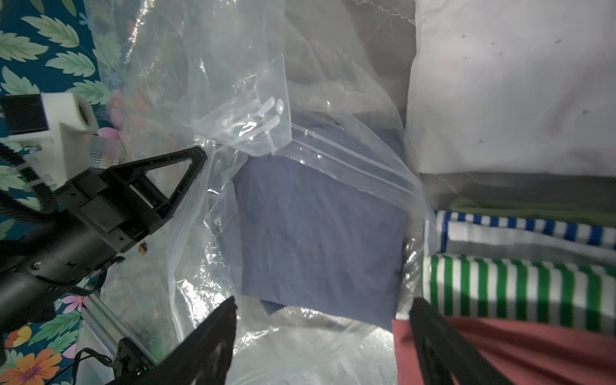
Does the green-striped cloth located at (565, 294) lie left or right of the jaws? That's right.
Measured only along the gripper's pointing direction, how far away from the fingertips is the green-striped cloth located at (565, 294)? Something like 1.7 cm.
